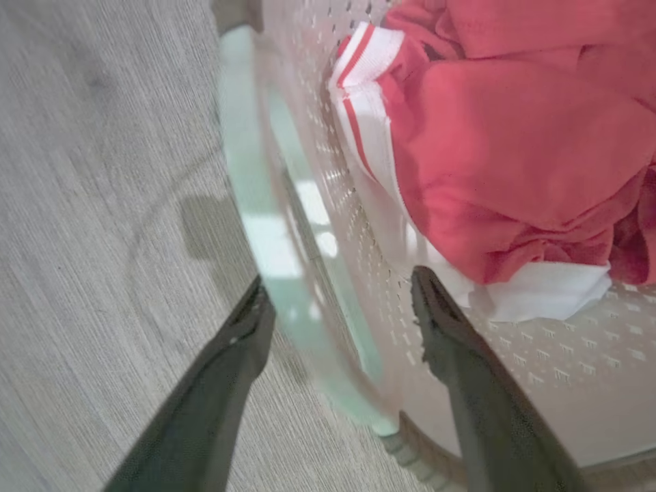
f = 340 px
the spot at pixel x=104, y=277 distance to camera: 281 millimetres
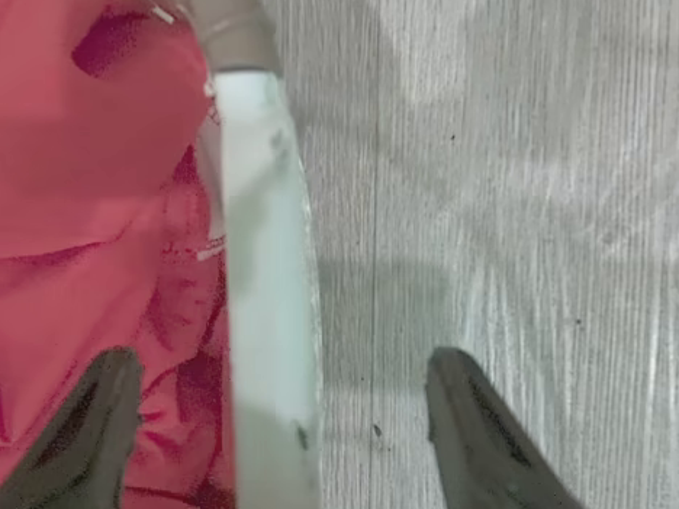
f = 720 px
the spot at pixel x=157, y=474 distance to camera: 226 millimetres
